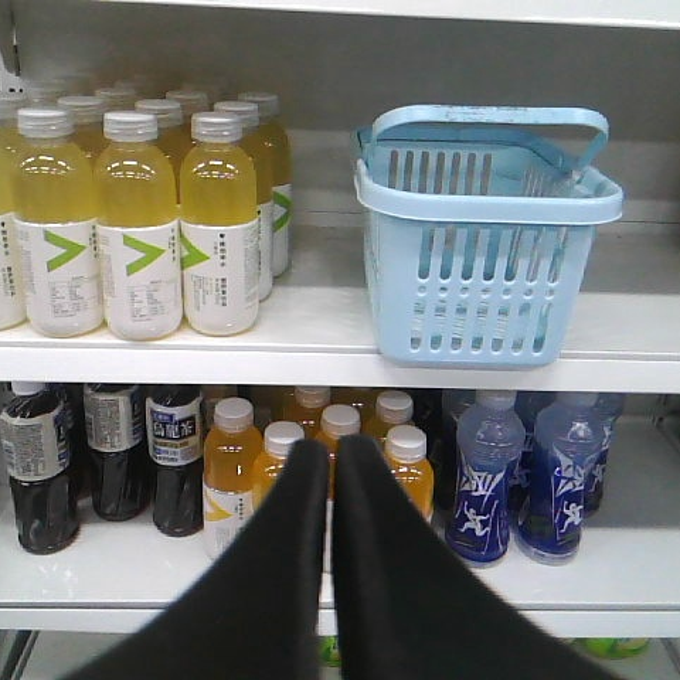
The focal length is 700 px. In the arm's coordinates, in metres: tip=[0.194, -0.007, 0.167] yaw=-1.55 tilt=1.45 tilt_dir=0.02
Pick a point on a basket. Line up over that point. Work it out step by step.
Basket: at (479, 284)
Spot straight below the gripper: (320, 597)
Offset right in the picture ≈ 0.129 m
Offset up in the picture ≈ 0.383 m
Picture right, in the arm's axes = (cos(yaw), sin(yaw)) = (cos(-1.55), sin(-1.55)) = (0.021, -1.000)
Picture up, in the arm's axes = (-sin(yaw), cos(yaw)) = (1.000, 0.021)
Move = offset right · picture right + offset up · picture up = 0.129 · (0.021, -1.000) + 0.383 · (1.000, 0.021) = (0.386, -0.121) m
Goal = tip + move = (0.194, -0.007) + (0.386, -0.121) = (0.580, -0.128) m
Distance to move = √(0.386² + (-0.121)²) = 0.405 m
Already lined up (within 0.02 m)? 0.405 ≥ 0.02, so no
